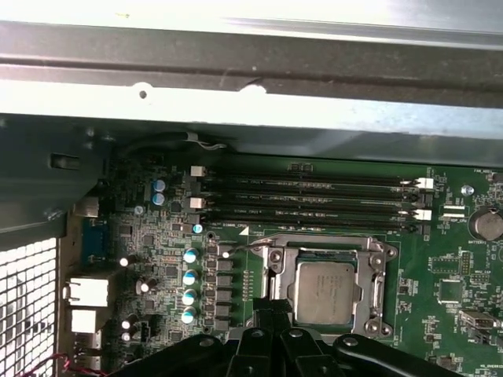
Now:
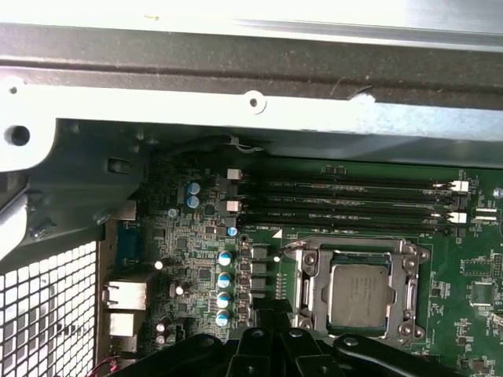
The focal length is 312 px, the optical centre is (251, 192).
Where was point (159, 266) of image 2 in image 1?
[125, 263]
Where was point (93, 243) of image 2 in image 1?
[53, 239]
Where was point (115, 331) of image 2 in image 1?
[76, 327]
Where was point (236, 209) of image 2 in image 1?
[199, 206]
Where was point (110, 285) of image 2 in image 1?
[71, 282]
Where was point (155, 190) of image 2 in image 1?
[121, 187]
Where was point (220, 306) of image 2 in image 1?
[186, 303]
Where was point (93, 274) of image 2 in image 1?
[52, 271]
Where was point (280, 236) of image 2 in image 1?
[246, 233]
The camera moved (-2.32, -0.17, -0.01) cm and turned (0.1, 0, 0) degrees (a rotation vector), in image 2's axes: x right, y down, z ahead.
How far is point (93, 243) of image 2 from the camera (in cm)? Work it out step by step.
Same point in image 1: (53, 239)
Lens distortion: small
Corrected for the turn = (53, 239) rotated by (-0.1, 0, 0) degrees = (53, 240)
Parallax in x = 53 - 93 = -40 px
Pixels from centre = 53 - 251 = -198 px
Depth = (focal length * move right - pixels from centre * move ahead) / parallax = (312 * (-2.32) - (-198) * (-0.01)) / (-40) = (-723.84 - 1.98) / (-40) = -725.82 / (-40) = 18.1 cm
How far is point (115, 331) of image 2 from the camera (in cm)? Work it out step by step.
Same point in image 1: (76, 327)
Lens distortion: small
Corrected for the turn = (76, 327) rotated by (-0.1, 0, 0) degrees = (76, 328)
Parallax in x = 76 - 115 = -39 px
Pixels from centre = 76 - 251 = -175 px
Depth = (focal length * move right - pixels from centre * move ahead) / parallax = (312 * (-2.32) - (-175) * (-0.01)) / (-39) = (-723.84 - 1.75) / (-39) = -725.59 / (-39) = 18.6 cm
